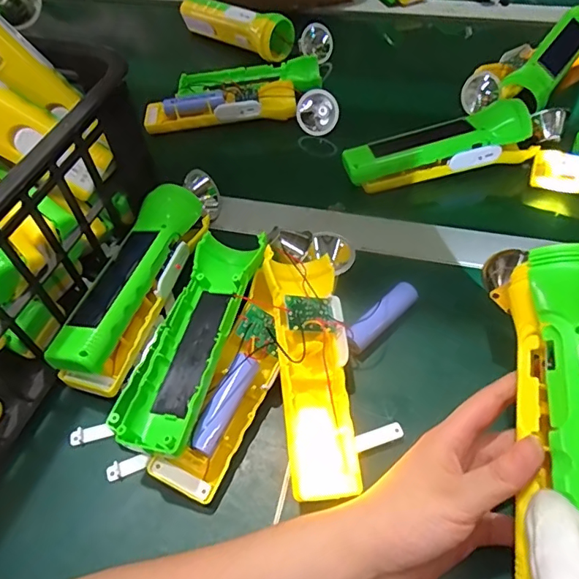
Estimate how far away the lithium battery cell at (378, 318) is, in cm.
35.7
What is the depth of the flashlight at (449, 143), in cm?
44.5
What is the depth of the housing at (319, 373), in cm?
31.4
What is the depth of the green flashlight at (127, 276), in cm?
37.7
